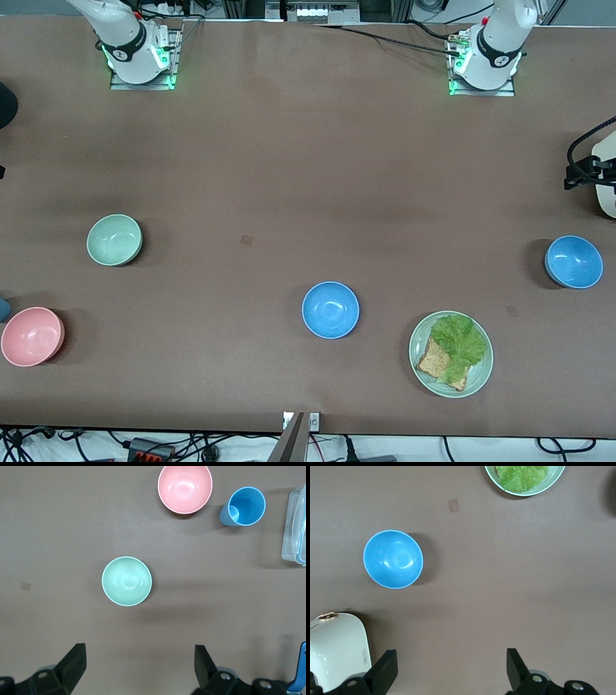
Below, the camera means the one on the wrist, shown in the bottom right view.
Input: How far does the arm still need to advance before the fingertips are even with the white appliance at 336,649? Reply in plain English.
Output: Close to 22.8 centimetres.
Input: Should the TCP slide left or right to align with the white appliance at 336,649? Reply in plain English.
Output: The answer is left.
